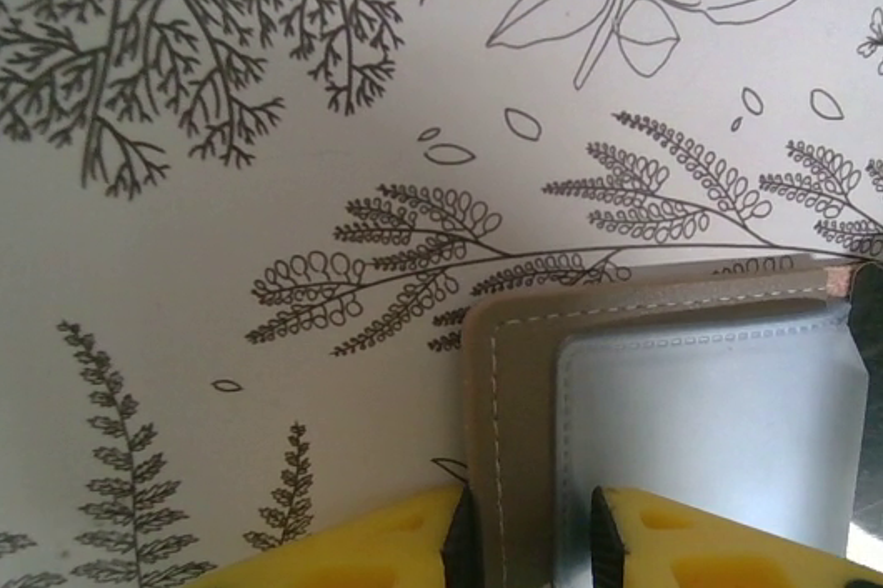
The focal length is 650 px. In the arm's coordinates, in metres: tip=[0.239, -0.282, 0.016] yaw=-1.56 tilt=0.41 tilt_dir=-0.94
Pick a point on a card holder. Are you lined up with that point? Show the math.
Card holder: pixel (733, 418)
Where the gripper would land: (534, 516)
Error right in the picture: about 0.032 m
Error up in the picture: about 0.012 m
Picture right, in the arm's axes = (cos(yaw), sin(yaw)) = (cos(-1.56), sin(-1.56)) = (0.011, -1.000)
Picture up, in the arm's axes = (-sin(yaw), cos(yaw)) = (1.000, 0.011)
Move = error right * picture right + error up * picture up = 0.032 * (0.011, -1.000) + 0.012 * (1.000, 0.011) = (0.012, -0.032) m
Goal = tip + move = (0.239, -0.282) + (0.012, -0.032) = (0.251, -0.314) m
Distance to move = sqrt(0.012^2 + (-0.032)^2) = 0.034 m
Lined up (within 0.02 m)? 0.034 >= 0.02, so no
